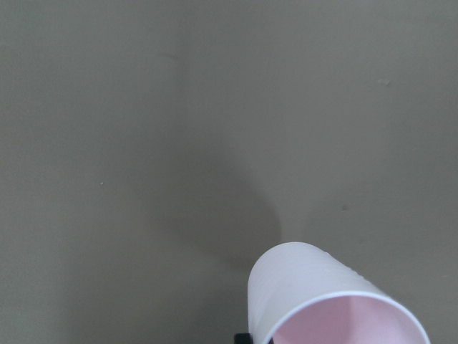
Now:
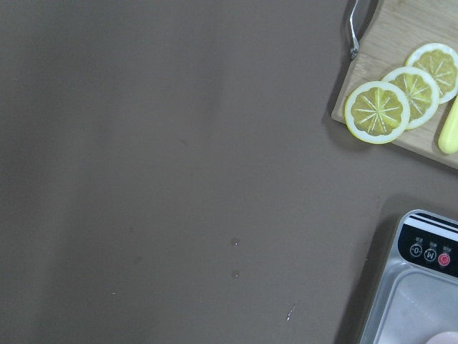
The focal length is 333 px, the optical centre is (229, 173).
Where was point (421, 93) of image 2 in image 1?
out of view
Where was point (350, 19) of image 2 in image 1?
out of view
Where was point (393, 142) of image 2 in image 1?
out of view
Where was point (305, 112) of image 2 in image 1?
out of view
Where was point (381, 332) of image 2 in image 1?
out of view
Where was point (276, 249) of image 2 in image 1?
out of view
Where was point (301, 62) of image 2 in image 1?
out of view
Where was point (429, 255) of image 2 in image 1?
out of view
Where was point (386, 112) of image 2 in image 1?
out of view
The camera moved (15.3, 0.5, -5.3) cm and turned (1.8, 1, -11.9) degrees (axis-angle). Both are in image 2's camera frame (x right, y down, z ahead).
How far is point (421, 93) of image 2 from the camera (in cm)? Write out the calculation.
In image 1: out of view, so can't triangulate
Estimated depth: about 31.1 cm
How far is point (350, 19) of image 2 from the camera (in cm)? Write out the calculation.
In image 1: out of view, so can't triangulate
Estimated depth: about 32.8 cm
